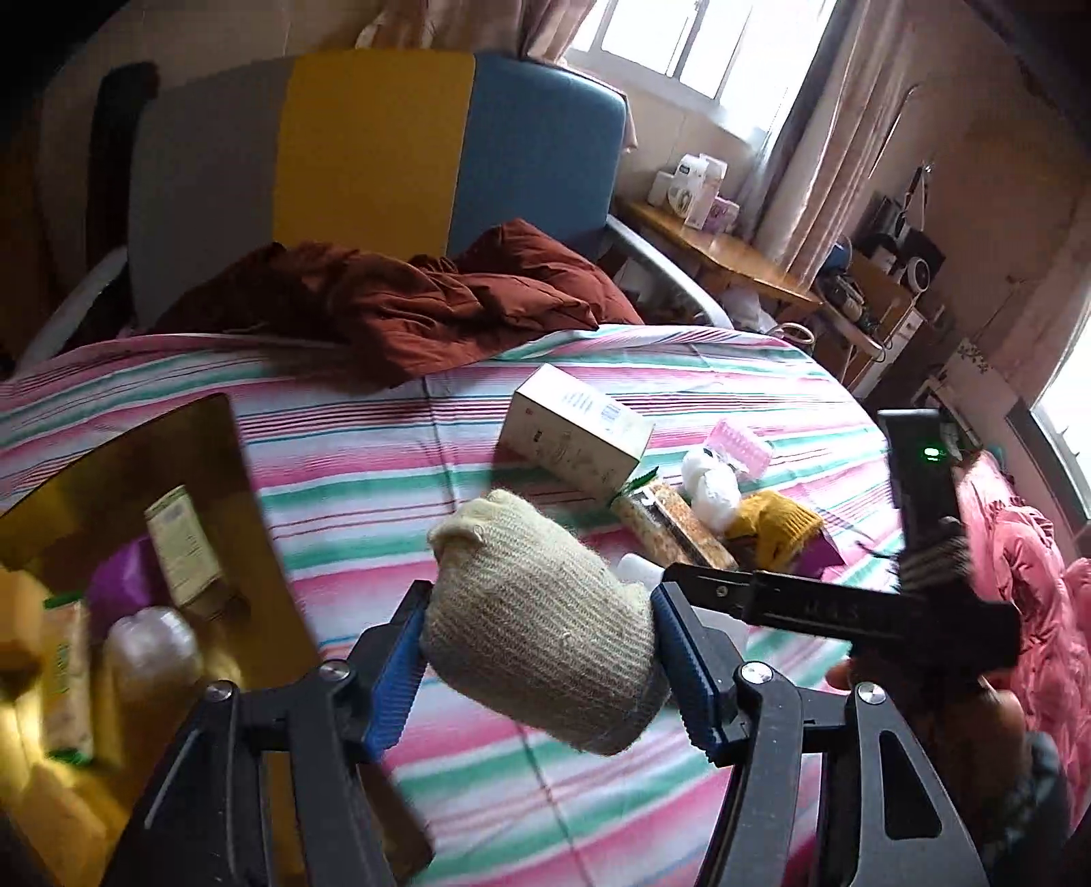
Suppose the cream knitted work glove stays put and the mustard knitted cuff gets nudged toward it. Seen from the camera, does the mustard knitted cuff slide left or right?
left

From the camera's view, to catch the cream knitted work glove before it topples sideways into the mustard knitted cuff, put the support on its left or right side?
right

